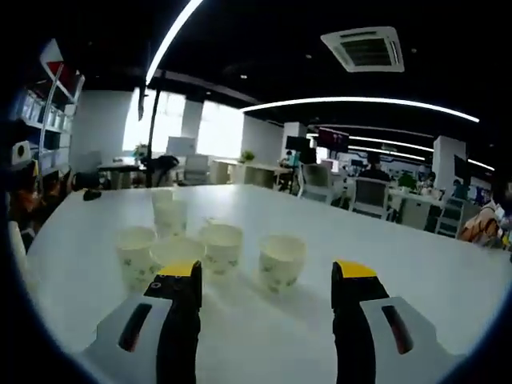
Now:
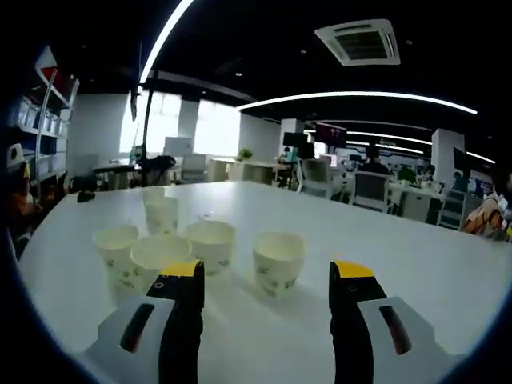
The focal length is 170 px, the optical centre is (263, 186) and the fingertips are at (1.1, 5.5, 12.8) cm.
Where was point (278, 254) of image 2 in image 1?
[280, 254]
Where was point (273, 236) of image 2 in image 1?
[274, 239]
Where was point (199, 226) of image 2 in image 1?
[211, 229]
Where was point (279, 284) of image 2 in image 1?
[281, 282]
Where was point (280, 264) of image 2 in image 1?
[282, 264]
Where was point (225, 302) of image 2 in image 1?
[232, 300]
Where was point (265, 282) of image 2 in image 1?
[269, 281]
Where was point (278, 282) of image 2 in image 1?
[280, 280]
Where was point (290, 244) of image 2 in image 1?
[291, 246]
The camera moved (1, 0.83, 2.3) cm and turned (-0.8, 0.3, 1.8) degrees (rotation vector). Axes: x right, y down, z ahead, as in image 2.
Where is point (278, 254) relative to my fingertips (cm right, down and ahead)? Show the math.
In image 1: (280, 254)
Lens distortion: small
With the camera's turn undone = (280, 254) rotated by (0.8, -0.3, -1.8) degrees = (281, 251)
Disparity in x = 281 - 278 = 3 px, too small to triangulate
Depth: about 20.2 cm
Right of the camera: about 1.9 cm
Down from the camera: about 8.5 cm
Offset = (right, down, depth) - fingertips = (1.9, 8.5, 20.2) - (1.1, 5.5, 12.8) = (0.8, 3.0, 7.4) cm
Between the fingers? no
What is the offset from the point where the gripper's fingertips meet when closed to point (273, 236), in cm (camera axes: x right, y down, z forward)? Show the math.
In image 1: (274, 239)
Lens distortion: small
With the camera's turn undone = (274, 239) rotated by (0.8, -0.3, -1.8) degrees = (275, 236)
Disparity in x = 275 - 273 = 2 px, too small to triangulate
Depth: about 22.2 cm
Right of the camera: about 1.3 cm
Down from the camera: about 6.7 cm
Offset = (right, down, depth) - fingertips = (1.3, 6.7, 22.2) - (1.1, 5.5, 12.8) = (0.2, 1.2, 9.4) cm
Between the fingers? no
